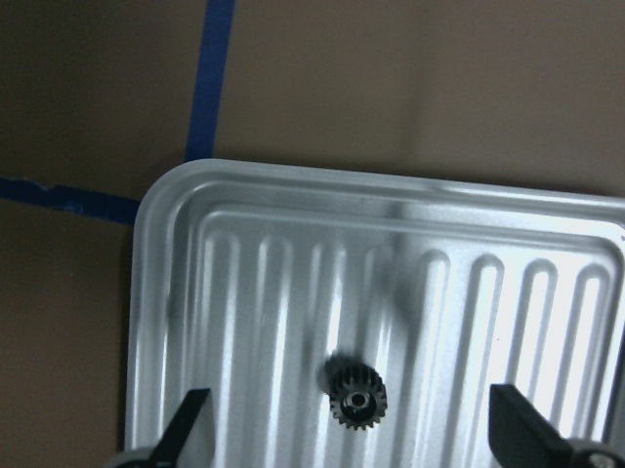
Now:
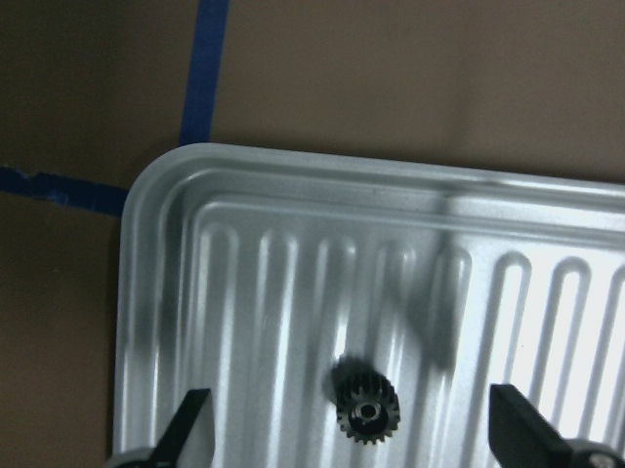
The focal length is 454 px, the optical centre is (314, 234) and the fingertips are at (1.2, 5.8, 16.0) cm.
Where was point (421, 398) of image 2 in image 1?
[407, 388]
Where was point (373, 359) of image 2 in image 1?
[362, 352]
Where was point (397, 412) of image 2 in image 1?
[385, 400]
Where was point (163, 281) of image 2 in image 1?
[171, 283]
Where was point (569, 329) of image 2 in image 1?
[540, 323]
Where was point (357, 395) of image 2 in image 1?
[348, 385]
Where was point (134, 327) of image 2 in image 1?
[144, 325]
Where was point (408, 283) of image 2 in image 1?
[394, 283]
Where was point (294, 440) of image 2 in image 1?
[291, 428]
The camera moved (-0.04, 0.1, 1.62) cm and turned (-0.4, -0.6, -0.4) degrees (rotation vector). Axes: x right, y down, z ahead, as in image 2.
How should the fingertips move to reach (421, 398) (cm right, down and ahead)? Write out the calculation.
Same point in image 1: (407, 388)
Lens distortion: small
Corrected for the turn = (407, 388) rotated by (0.4, 0.6, 0.4) degrees = (411, 385)
Parallax in y = 385 − 398 = -13 px
Pixels from centre = 385 − 234 = 151 px
Depth = (focal length × move down − pixels from centre × move ahead) / parallax = (454 × 0.1 − 151 × 1.62) / (-13) = (45.4 − 244.62) / (-13) = -199.22 / (-13) = 15.3 cm
Right of the camera = (x − centre x) × depth / focal length = (421 − 314) × 15.3 / 454 = 3.6 cm
Down from the camera = (y − centre y) × depth / focal length = (398 − 234) × 15.3 / 454 = 5.5 cm
From the fingertips = (right, down, depth) − fingertips = (3.6, 5.5, 15.3) − (1.2, 5.8, 16.0) = (2.4, -0.3, -0.7) cm
Between the fingers? maybe
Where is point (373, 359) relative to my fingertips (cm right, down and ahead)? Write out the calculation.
Same point in image 1: (362, 352)
Lens distortion: small, but the shift is too small to rely on once the turn is undone
Depth ≈ 16.1 cm
Right of the camera = (x − centre x) × depth / focal length = (373 − 314) × 16.1 / 454 = 2.1 cm
Down from the camera = (y − centre y) × depth / focal length = (359 − 234) × 16.1 / 454 = 4.4 cm
From the fingertips = (right, down, depth) − fingertips = (2.1, 4.4, 16.1) − (1.2, 5.8, 16.0) = (0.9, -1.4, 0.1) cm
Between the fingers? maybe
